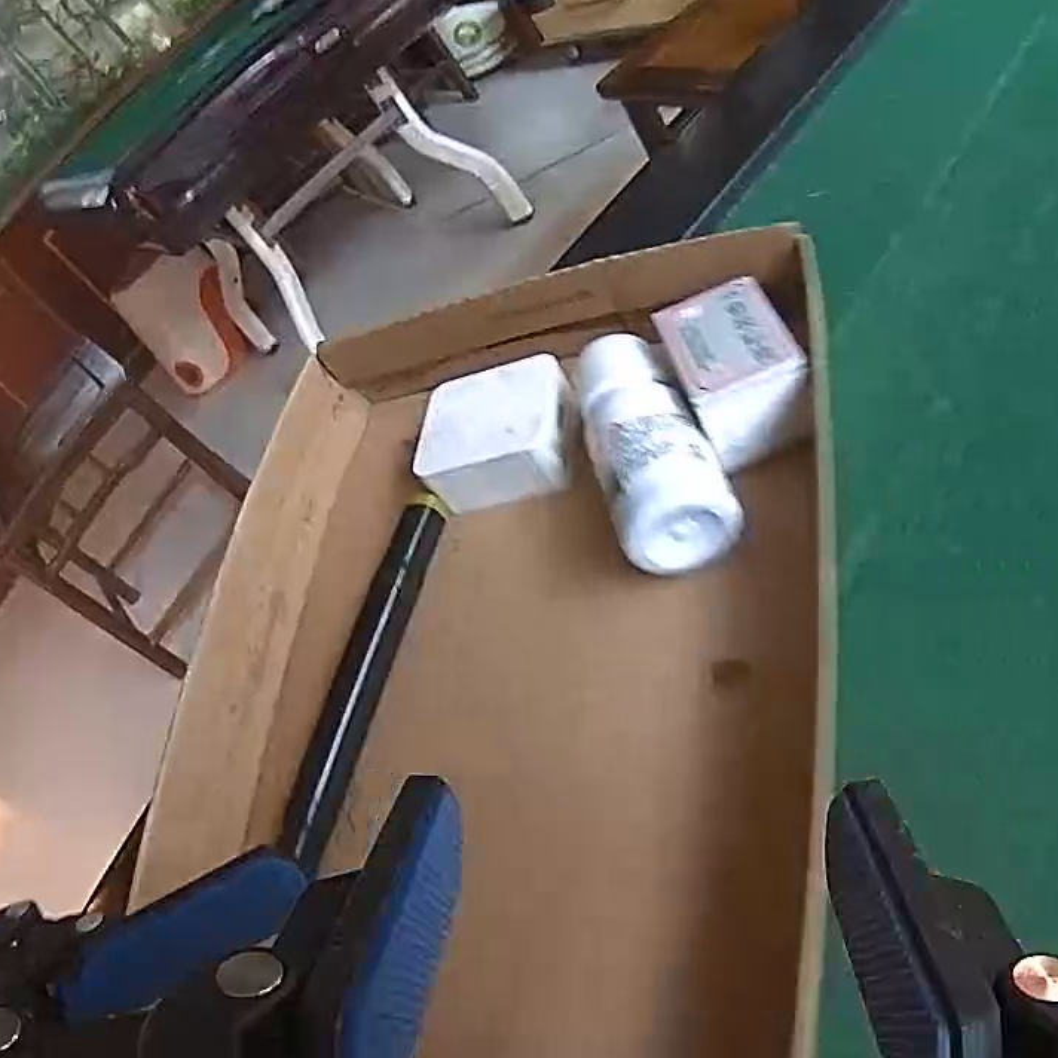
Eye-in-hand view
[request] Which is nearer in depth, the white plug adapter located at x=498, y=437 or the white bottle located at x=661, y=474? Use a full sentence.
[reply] Between the white plug adapter located at x=498, y=437 and the white bottle located at x=661, y=474, the lens is nearest to the white bottle.
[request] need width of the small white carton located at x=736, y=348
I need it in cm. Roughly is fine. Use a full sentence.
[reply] Width-wise, the small white carton located at x=736, y=348 comes in at 3 centimetres.
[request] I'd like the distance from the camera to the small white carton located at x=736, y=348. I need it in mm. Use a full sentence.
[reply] In this image, the depth of the small white carton located at x=736, y=348 is roughly 257 millimetres.
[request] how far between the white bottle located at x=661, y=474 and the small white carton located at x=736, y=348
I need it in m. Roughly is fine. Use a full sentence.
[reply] The estimated distance from the small white carton located at x=736, y=348 to the white bottle located at x=661, y=474 is 0.05 metres.
